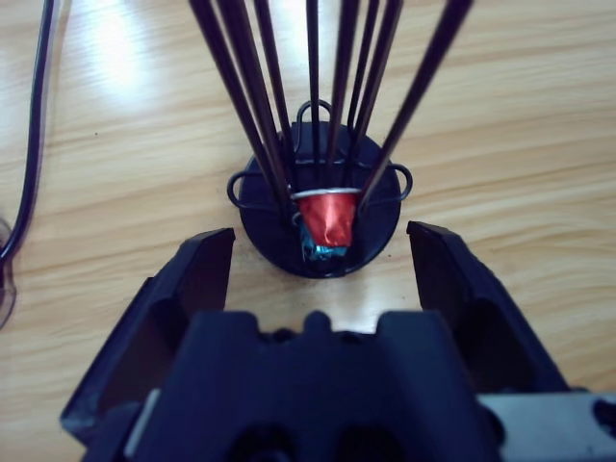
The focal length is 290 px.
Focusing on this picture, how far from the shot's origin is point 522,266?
0.197 meters

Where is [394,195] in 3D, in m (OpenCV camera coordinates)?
(0.054, -0.033, 0.196)

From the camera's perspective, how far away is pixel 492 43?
225 mm

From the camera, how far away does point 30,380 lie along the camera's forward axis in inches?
7.11

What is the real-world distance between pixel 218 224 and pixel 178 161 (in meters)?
0.056

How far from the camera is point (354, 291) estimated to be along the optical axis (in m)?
0.193

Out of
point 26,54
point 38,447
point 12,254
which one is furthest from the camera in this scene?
point 26,54

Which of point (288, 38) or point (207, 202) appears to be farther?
point (288, 38)

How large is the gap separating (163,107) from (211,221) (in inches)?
3.82

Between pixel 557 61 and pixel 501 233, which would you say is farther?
pixel 557 61

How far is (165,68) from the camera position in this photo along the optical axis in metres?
0.218

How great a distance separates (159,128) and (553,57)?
0.315 m

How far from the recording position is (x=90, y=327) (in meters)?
0.187

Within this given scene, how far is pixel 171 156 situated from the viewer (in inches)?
8.15

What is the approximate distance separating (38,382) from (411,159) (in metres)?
0.296

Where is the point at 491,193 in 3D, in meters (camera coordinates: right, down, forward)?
(0.126, -0.036, 0.205)

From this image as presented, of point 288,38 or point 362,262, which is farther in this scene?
point 288,38

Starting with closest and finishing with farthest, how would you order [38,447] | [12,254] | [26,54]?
1. [38,447]
2. [12,254]
3. [26,54]

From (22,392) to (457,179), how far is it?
1.084 ft

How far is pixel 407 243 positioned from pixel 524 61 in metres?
0.180

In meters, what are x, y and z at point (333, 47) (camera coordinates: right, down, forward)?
(0.014, -0.154, 0.223)

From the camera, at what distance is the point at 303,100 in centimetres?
21.5

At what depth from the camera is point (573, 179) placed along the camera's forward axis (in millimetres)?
207
